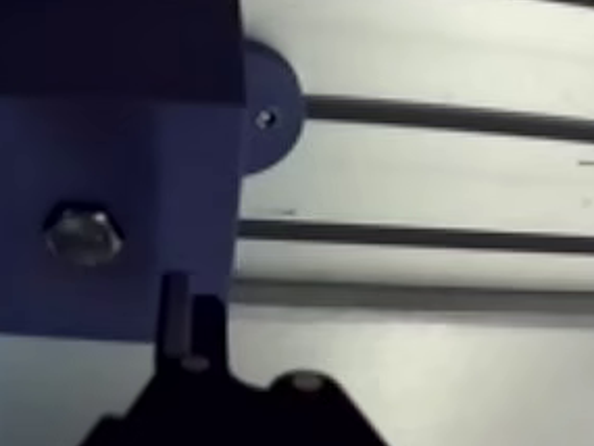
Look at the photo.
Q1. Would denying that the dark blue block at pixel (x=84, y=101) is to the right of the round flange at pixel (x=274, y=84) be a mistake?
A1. no

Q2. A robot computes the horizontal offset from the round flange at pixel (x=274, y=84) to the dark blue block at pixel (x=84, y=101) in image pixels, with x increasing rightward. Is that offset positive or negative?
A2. negative

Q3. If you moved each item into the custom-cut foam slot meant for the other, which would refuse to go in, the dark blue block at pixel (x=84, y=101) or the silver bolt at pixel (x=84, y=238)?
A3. the dark blue block

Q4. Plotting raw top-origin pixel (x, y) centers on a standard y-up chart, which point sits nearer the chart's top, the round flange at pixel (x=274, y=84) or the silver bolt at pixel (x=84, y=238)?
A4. the silver bolt

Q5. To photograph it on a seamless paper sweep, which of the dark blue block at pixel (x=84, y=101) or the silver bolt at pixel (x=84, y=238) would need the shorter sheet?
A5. the silver bolt

